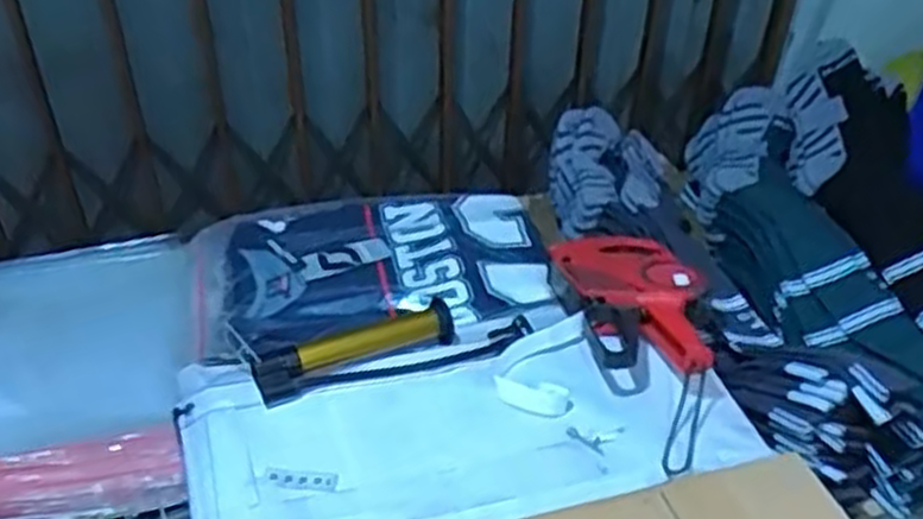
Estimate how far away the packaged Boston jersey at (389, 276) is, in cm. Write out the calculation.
Edges: (192, 303), (551, 268)
Actual size parallel to the image plane ≈ 38.0 cm
Size in pixels = √((551 − 192)² + (303 − 268)²) = 361 px
Focal length ≈ 950 px
Distance = focal length × actual size ÷ size in pixels = 950 × 38.0 ÷ 361 = 100.0 cm
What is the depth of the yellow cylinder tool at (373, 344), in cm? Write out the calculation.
Edges: (260, 393), (519, 316)
Actual size parallel to the image plane ≈ 24.8 cm
Size in pixels = √((519 − 260)² + (393 − 316)²) = 270 px
Distance = focal length × actual size ÷ size in pixels = 950 × 24.8 ÷ 270 = 87.3 cm
